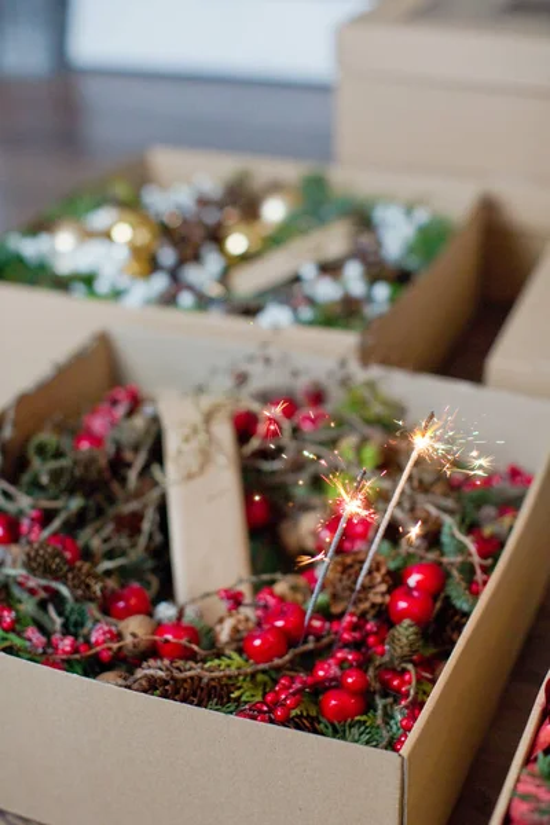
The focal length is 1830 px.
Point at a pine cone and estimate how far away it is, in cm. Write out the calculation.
Location: (180, 686)
Opposite edges: (135, 673), (230, 695)
Span in the image = √((230 − 135)² + (695 − 673)²) = 98 px
Physical span ≈ 5.7 cm
Distance from the camera = focal length × physical span / span in the image = 1830 × 5.7 / 98 = 106.4 cm
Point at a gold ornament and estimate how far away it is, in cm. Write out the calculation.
Location: (135, 230)
Opposite edges: (116, 219), (156, 244)
Span in the image = √((156 − 116)² + (244 − 219)²) = 47 px
Physical span ≈ 4.4 cm
Distance from the camera = focal length × physical span / span in the image = 1830 × 4.4 / 47 = 171.3 cm
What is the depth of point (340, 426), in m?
1.338
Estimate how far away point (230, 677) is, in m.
1.091
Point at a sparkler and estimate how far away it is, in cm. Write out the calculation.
Location: (420, 448)
Opposite edges: (343, 624), (433, 413)
Span in the image = √((433 − 343)² + (624 − 413)²) = 229 px
Physical span ≈ 12.4 cm
Distance from the camera = focal length × physical span / span in the image = 1830 × 12.4 / 229 = 99.1 cm
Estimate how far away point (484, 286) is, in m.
1.757
